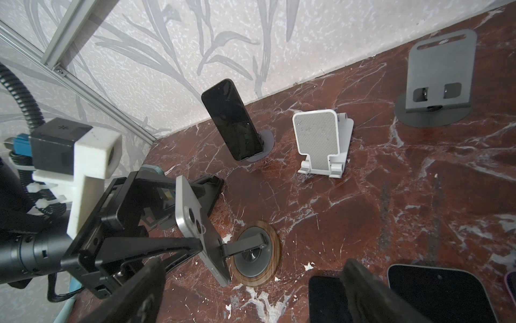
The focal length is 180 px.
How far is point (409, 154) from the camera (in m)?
0.255
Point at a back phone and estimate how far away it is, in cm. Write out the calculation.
Position in the image: (221, 99)
Endpoints: (217, 128), (247, 113)
Size in the image = sqrt((247 - 217)^2 + (128 - 113)^2) = 34 px
Physical size: about 6.9 cm
Distance = focal length * physical size / size in the image = 180 * 6.9 / 34 = 36.5 cm
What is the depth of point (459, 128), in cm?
24.0
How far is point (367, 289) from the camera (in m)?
0.074
